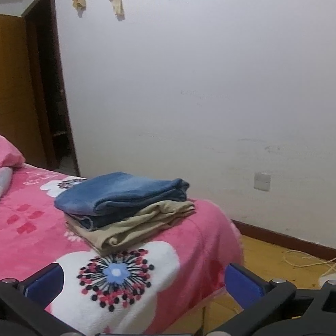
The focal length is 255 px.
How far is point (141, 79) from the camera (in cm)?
138.4
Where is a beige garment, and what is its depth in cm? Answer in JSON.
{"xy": [141, 227], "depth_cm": 46.9}
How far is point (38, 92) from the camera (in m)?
2.520
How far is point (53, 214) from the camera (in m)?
0.648
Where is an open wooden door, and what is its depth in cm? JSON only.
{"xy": [5, 84], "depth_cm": 207.3}
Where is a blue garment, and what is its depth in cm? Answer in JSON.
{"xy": [120, 193], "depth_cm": 48.8}
